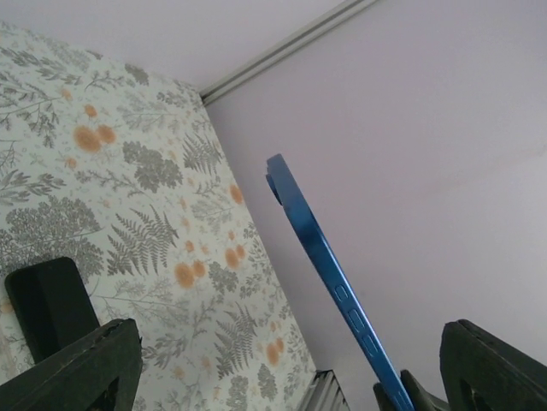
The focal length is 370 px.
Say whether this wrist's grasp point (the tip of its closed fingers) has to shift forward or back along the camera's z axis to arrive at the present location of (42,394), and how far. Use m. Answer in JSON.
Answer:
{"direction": "back", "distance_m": 0.035}

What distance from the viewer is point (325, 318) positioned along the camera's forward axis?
873mm

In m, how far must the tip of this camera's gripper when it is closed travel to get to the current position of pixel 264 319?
0.656

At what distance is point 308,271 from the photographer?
0.874 m

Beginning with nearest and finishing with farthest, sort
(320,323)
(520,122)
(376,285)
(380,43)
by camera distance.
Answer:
(520,122) → (380,43) → (376,285) → (320,323)

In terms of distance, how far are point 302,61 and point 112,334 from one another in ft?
2.725

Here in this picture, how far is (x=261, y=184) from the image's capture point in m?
0.892

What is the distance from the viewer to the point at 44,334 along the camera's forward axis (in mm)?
359

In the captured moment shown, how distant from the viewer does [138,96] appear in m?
0.653

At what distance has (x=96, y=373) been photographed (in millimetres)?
74

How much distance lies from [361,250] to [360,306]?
2.361ft

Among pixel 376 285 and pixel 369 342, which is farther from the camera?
pixel 376 285

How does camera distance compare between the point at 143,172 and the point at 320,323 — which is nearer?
the point at 143,172

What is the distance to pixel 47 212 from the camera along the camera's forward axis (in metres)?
0.419

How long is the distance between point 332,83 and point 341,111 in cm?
6.5

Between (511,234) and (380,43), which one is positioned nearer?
(511,234)

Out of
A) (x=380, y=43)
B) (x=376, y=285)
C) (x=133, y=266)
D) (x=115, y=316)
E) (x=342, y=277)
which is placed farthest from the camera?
(x=376, y=285)

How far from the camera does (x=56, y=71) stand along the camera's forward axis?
51.4cm

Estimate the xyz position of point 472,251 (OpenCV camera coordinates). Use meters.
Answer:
(0.410, 0.094, 0.747)

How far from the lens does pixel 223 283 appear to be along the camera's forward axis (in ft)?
2.147

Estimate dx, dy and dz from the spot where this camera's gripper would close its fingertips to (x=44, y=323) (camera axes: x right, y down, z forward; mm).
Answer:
(-226, 79, 266)

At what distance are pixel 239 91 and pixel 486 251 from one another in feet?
2.133

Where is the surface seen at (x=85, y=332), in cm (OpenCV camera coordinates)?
(-19.8, 13.4, 39.4)

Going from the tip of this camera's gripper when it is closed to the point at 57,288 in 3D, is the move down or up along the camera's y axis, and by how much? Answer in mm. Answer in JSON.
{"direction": "down", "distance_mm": 51}

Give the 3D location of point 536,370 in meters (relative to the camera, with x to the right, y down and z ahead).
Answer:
(0.045, 0.028, 0.062)

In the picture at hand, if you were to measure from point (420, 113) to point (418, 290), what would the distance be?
377 millimetres

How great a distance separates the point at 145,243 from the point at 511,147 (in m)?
0.689
